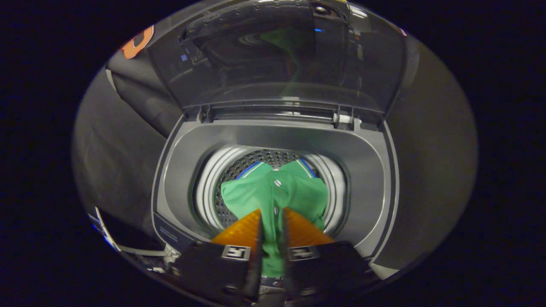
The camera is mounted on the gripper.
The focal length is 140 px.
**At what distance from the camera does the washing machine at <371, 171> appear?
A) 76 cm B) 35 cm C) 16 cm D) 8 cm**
C) 16 cm

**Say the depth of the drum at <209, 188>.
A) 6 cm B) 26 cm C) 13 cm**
B) 26 cm

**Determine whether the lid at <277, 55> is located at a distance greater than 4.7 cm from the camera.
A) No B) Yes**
B) Yes

